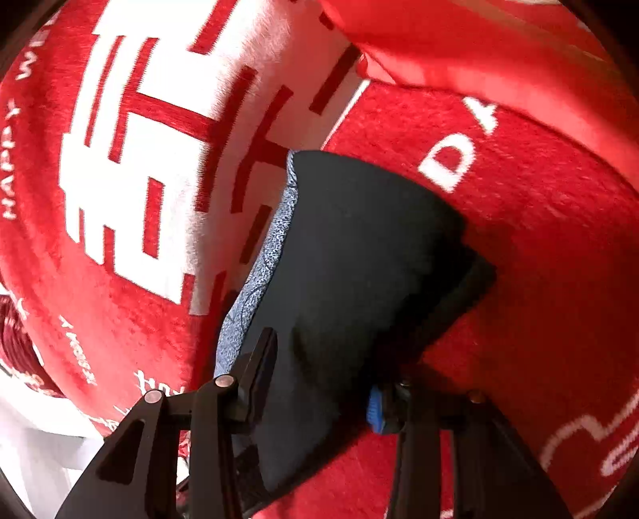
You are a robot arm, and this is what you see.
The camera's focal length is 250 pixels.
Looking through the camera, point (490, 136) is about 8.9 cm away.
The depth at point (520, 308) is 8.1 cm.
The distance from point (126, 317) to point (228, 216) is 21.3 cm.
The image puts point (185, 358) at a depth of 30.6 cm.
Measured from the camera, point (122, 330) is 27.7 cm away.
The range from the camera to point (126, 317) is 26.3 cm.
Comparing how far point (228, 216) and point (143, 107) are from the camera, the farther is point (228, 216).
